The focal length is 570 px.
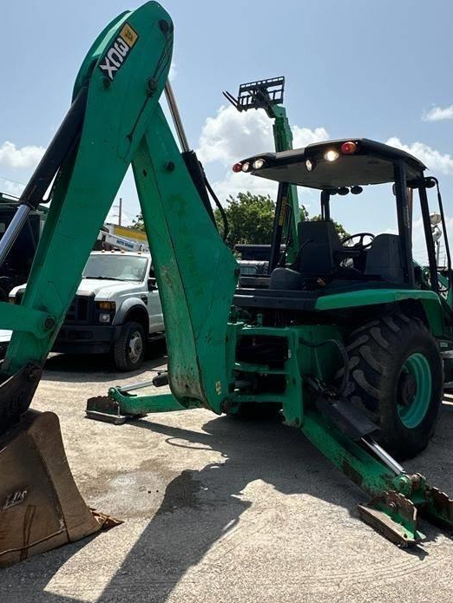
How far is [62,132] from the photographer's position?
10.5 ft

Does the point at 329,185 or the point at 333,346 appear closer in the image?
the point at 333,346

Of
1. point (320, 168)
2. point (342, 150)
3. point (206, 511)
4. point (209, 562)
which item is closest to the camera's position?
point (209, 562)

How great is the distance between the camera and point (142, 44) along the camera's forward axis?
3508 millimetres

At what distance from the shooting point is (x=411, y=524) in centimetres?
338

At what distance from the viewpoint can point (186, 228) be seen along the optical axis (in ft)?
12.9

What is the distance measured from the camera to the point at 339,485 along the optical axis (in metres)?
4.28

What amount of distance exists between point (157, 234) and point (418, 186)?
2975mm

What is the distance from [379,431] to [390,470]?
697 mm

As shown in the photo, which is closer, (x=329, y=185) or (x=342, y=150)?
(x=342, y=150)

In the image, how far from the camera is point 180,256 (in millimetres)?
3958

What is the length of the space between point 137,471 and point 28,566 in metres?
1.50

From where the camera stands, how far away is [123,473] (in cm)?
446

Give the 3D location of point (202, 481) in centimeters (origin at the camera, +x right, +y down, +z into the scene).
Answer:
(-18, 135, 434)

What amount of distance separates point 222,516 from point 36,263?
6.46 ft

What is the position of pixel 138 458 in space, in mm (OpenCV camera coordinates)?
(-732, 1308, 4809)

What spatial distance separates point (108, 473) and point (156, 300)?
220 inches

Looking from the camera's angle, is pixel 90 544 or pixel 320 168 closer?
pixel 90 544

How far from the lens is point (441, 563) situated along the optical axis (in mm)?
3133

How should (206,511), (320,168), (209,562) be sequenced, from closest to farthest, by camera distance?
1. (209,562)
2. (206,511)
3. (320,168)

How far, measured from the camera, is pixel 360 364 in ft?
15.3

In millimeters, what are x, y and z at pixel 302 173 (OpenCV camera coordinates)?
(763, -1282, 5693)

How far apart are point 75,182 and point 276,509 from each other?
244 centimetres
